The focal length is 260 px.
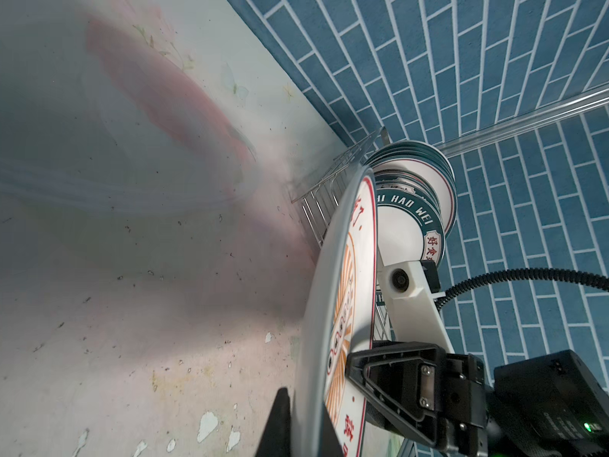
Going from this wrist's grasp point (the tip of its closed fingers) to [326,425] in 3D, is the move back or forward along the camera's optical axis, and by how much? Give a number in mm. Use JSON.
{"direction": "back", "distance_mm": 22}

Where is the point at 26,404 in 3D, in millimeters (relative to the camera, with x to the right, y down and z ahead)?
(-145, 85, 121)

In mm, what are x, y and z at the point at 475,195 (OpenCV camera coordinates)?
(484, -84, 751)

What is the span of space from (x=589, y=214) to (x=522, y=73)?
1.139 feet

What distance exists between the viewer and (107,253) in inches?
6.70

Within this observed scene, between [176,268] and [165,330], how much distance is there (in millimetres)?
46

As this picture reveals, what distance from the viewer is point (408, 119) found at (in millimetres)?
673

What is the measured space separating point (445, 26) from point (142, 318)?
0.579 m

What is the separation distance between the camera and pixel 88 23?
196 millimetres

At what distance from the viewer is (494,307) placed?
0.679 meters

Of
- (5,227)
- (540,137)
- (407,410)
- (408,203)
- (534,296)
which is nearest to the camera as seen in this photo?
(5,227)

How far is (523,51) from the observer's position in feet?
1.715

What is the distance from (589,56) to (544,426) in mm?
698

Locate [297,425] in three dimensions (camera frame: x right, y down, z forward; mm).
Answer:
(-2, 49, 64)

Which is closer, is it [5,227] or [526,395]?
[5,227]

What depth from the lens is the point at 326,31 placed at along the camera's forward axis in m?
0.440

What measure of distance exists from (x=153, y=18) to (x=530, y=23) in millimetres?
581

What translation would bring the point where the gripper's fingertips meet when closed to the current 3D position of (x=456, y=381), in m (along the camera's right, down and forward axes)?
(0.109, 0.041, 0.084)

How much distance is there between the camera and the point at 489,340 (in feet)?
2.201

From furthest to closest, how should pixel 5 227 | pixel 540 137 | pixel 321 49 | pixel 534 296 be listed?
pixel 540 137
pixel 534 296
pixel 321 49
pixel 5 227

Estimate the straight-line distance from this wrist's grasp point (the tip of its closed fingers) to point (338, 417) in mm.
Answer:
83

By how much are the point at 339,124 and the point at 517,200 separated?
19.88 inches

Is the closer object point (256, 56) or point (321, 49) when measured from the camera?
point (256, 56)

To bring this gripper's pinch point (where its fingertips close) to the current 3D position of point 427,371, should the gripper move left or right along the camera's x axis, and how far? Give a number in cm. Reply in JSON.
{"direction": "right", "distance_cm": 8.9}

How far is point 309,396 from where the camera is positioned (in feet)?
0.213

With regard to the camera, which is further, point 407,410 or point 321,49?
point 321,49

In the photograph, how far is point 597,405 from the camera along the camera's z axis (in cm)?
16.2
